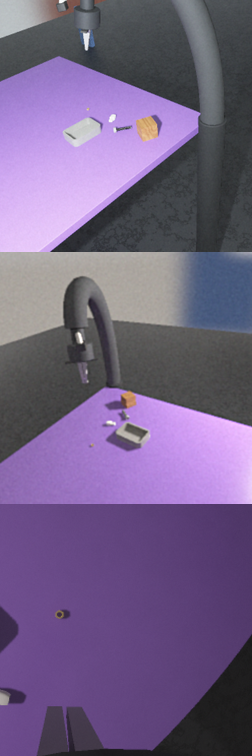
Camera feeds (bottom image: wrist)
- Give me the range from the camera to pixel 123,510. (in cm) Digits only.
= 37.6
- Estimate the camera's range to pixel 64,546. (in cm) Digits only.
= 35.7
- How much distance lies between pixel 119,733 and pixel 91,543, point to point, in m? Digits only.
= 0.252
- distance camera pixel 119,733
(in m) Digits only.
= 0.387
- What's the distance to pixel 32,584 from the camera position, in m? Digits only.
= 0.349
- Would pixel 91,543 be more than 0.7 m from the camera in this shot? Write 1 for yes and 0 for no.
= 0
